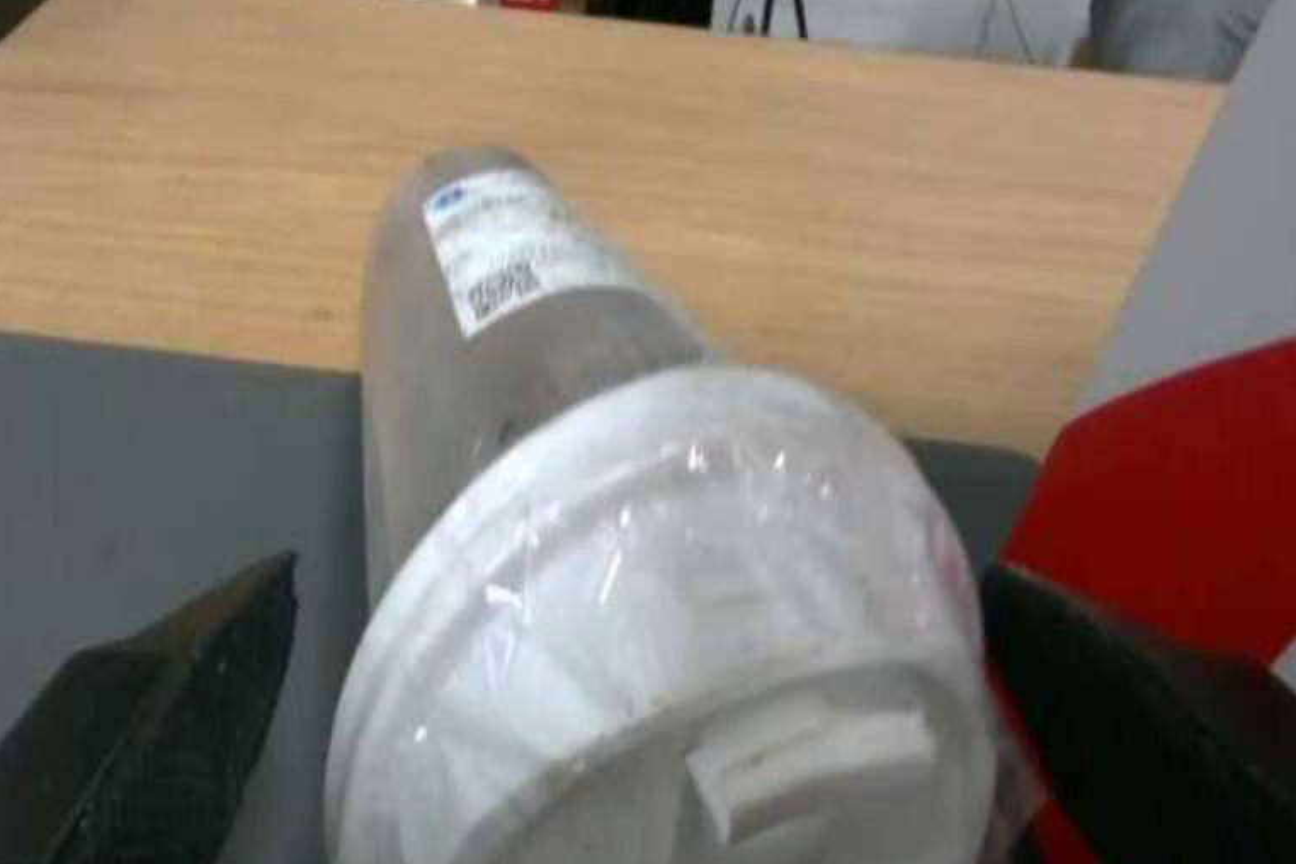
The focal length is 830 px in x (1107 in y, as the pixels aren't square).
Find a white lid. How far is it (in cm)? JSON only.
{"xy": [662, 773], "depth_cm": 8.3}
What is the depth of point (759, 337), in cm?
25.5
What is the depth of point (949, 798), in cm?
9.6
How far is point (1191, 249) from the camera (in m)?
0.122
